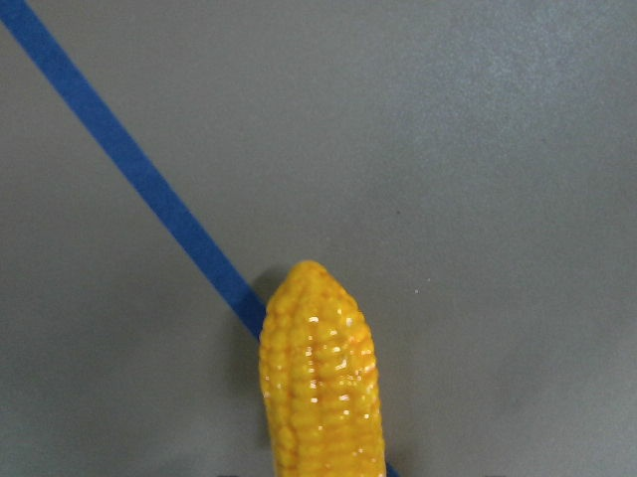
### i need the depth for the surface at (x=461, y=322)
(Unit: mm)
169 mm

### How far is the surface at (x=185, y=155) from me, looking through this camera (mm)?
154 mm

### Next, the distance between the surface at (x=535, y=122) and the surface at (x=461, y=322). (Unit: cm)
7.6 cm

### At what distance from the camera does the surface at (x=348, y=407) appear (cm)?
13.3 cm

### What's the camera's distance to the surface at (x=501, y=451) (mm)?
177 mm

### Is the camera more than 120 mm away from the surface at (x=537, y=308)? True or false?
True

